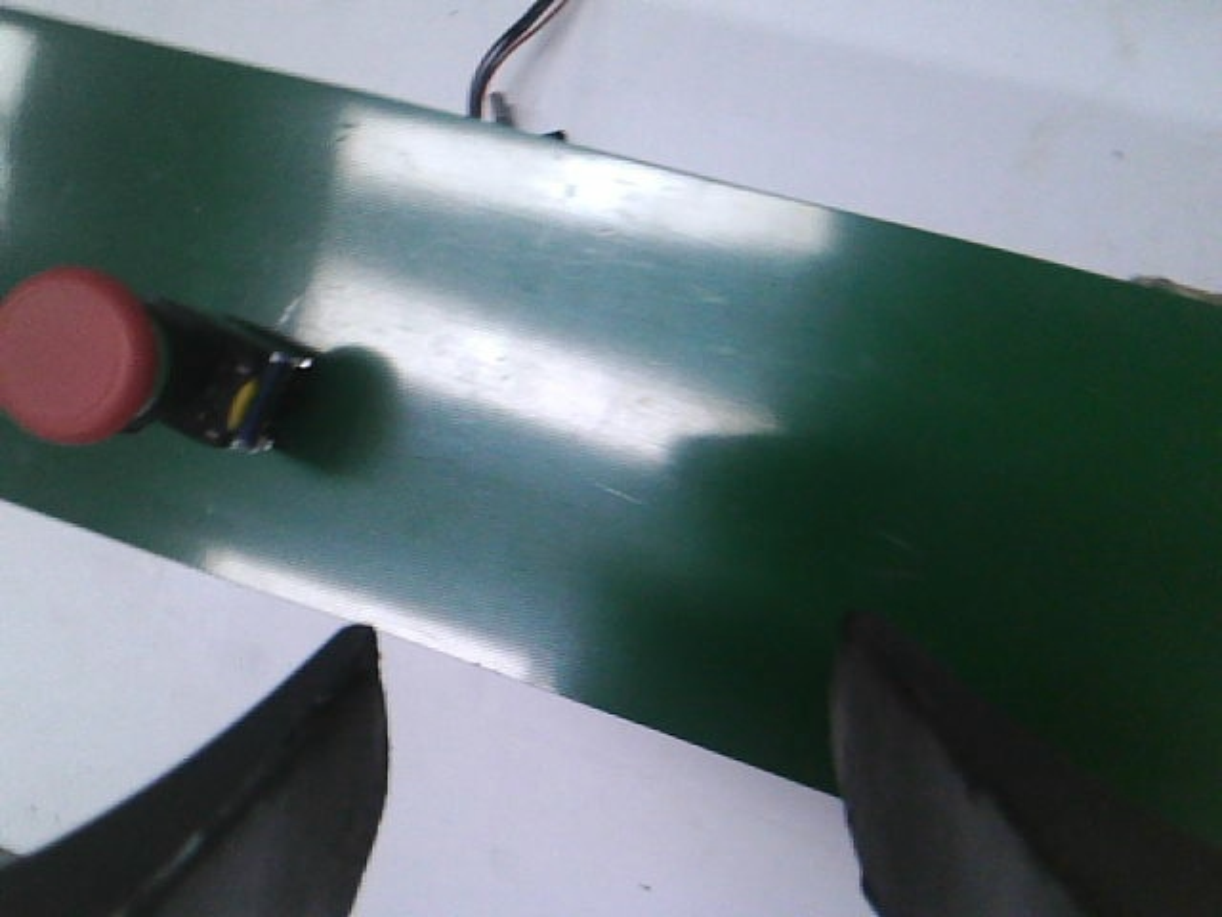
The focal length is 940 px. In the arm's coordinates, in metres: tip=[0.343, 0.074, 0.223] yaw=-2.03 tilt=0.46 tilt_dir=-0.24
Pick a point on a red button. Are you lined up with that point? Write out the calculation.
Red button: at (79, 335)
Where the gripper would land: (683, 600)
Error right in the picture: about -0.116 m
Error up in the picture: about 0.062 m
Picture right, in the arm's axes = (cos(yaw), sin(yaw)) = (cos(-2.03), sin(-2.03)) = (-0.443, -0.896)
Picture up, in the arm's axes = (-sin(yaw), cos(yaw)) = (0.896, -0.443)
Move = error right * picture right + error up * picture up = -0.116 * (-0.443, -0.896) + 0.062 * (0.896, -0.443) = (0.107, 0.076) m
New position = tip + move = (0.343, 0.074) + (0.107, 0.076) = (0.450, 0.150) m
Length of the move = sqrt(0.107^2 + 0.076^2) = 0.131 m
Lined up (within 0.02 m)? 0.131 >= 0.02, so no
